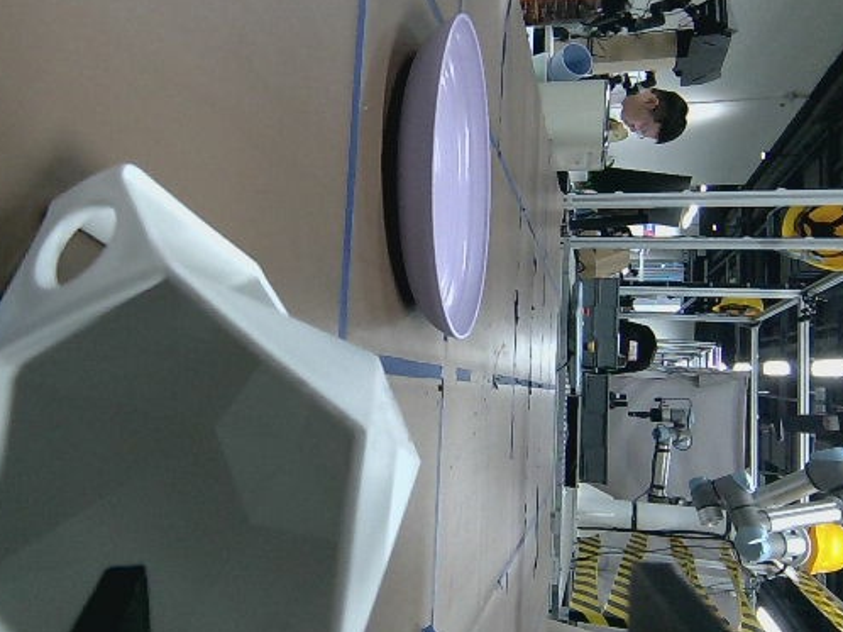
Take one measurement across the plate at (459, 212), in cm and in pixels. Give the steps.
Physical size ≈ 17.1 cm
Edge pixels: (444, 26), (444, 332)
Apparent size = 332 - 26 = 306 px
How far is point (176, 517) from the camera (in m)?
0.132
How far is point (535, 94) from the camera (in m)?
1.208
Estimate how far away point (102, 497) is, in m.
0.137
